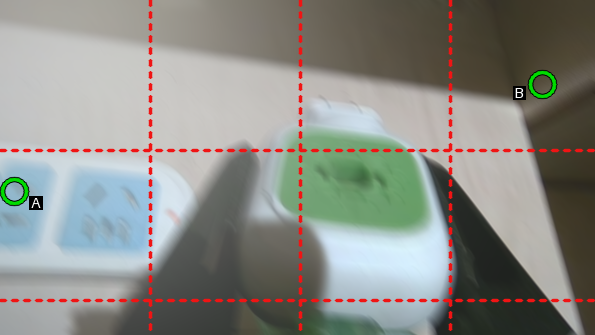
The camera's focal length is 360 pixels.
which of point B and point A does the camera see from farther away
Point B
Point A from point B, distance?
0.344 metres
